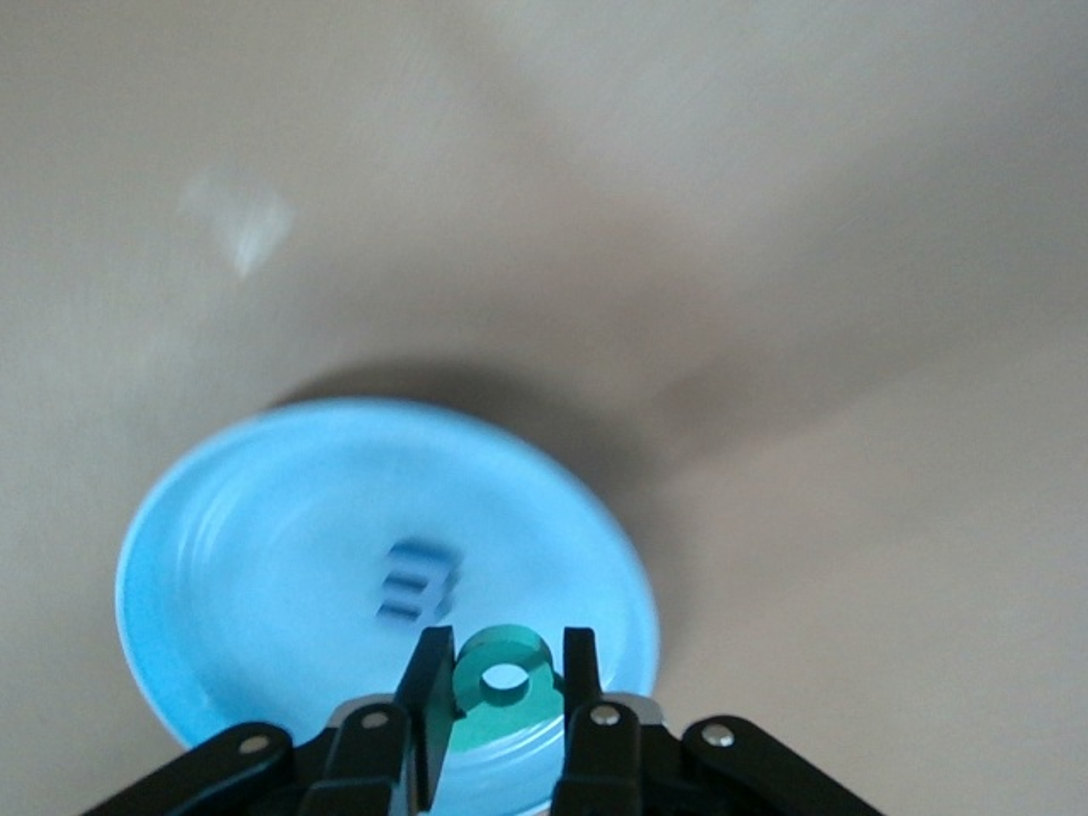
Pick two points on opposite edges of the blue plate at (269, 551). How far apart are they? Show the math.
Real size ≈ 17.9 cm
Edge pixels: (116, 598), (618, 527)
Apparent size = √((618 − 116)² + (598 − 527)²) = 507 px
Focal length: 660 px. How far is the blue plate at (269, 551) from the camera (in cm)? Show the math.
Depth = focal length × real size ÷ apparent size = 660 × 17.9 ÷ 507 = 23.3 cm
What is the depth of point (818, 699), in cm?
27.4
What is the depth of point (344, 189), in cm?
20.1
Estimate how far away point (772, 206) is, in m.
0.200
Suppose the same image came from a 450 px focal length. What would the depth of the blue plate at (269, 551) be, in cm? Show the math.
Depth = focal length × real size ÷ apparent size = 450 × 17.9 ÷ 507 = 15.9 cm
